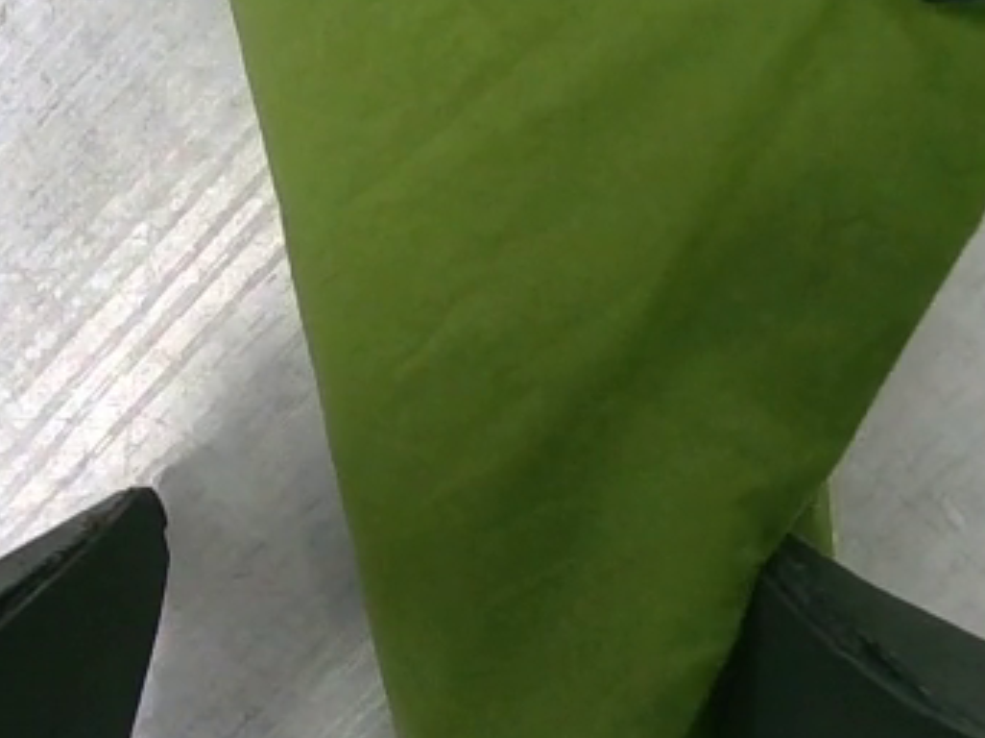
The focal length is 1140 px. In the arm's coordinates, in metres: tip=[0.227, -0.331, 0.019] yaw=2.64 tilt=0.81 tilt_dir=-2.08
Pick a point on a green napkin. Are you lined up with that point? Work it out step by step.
Green napkin: pixel (637, 171)
Going straight down, the gripper lands at: (431, 515)
Offset right in the picture ≈ 0.021 m
Offset up in the picture ≈ 0.041 m
Picture right, in the arm's axes = (cos(yaw), sin(yaw)) = (cos(2.64), sin(2.64)) = (-0.877, 0.481)
Picture up, in the arm's axes = (-sin(yaw), cos(yaw)) = (-0.481, -0.877)
Move = offset right × picture right + offset up × picture up = 0.021 × (-0.877, 0.481) + 0.041 × (-0.481, -0.877) = (-0.038, -0.026) m
Goal = tip + move = (0.227, -0.331) + (-0.038, -0.026) = (0.189, -0.357) m
Distance to move = √((-0.038)² + (-0.026)²) = 0.046 m
Lined up (within 0.02 m)? 0.046 ≥ 0.02, so no
